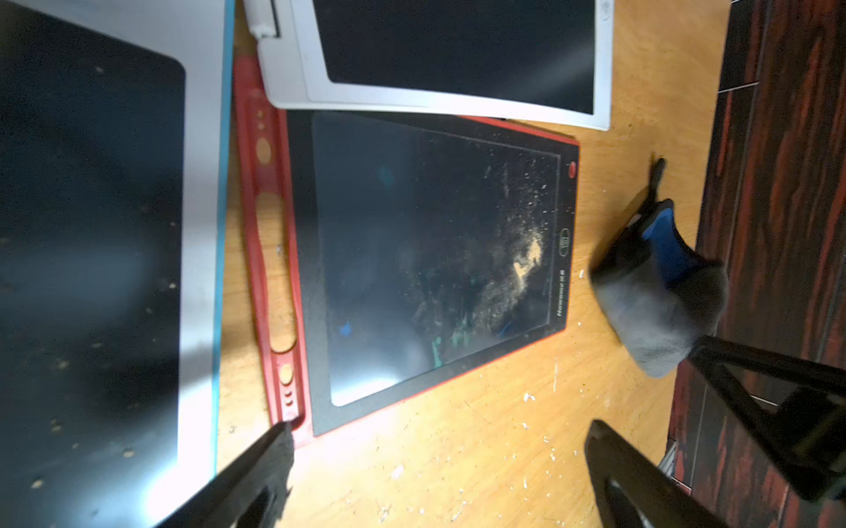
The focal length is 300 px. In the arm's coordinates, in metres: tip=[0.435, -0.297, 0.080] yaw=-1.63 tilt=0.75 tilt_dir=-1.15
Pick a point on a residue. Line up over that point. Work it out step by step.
Residue: at (521, 261)
Where the gripper would land: (352, 364)
Error right in the image ≈ 0.126 m
Error up in the image ≈ 0.036 m
Image right, in the arm's axes = (cos(yaw), sin(yaw)) = (cos(-1.63), sin(-1.63)) = (-0.059, -0.998)
Image up, in the arm's axes = (-sin(yaw), cos(yaw)) = (0.998, -0.059)
Move = error right · image right + error up · image up = 0.126 · (-0.059, -0.998) + 0.036 · (0.998, -0.059) = (0.028, -0.128) m
Goal = tip + move = (0.435, -0.297) + (0.028, -0.128) = (0.463, -0.425) m
Length of the move = √(0.028² + (-0.128)²) = 0.131 m
Lined up before moving (within 0.02 m)? 0.131 ≥ 0.02, so no
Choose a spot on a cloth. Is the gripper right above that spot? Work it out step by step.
Cloth: at (663, 310)
Where the gripper would land: (352, 364)
Error right in the image ≈ 0.270 m
Error up in the image ≈ -0.013 m, after correcting for the viewing angle (in raw pixels, the point is above the landing spot)
Image right, in the arm's axes = (cos(yaw), sin(yaw)) = (cos(-1.63), sin(-1.63)) = (-0.059, -0.998)
Image up, in the arm's axes = (-sin(yaw), cos(yaw)) = (0.998, -0.059)
Move = error right · image right + error up · image up = 0.270 · (-0.059, -0.998) + (-0.013) · (0.998, -0.059) = (-0.029, -0.269) m
Goal = tip + move = (0.435, -0.297) + (-0.029, -0.269) = (0.406, -0.566) m
Length of the move = √((-0.029)² + (-0.269)²) = 0.271 m
Lined up (within 0.02 m)? 0.271 ≥ 0.02, so no
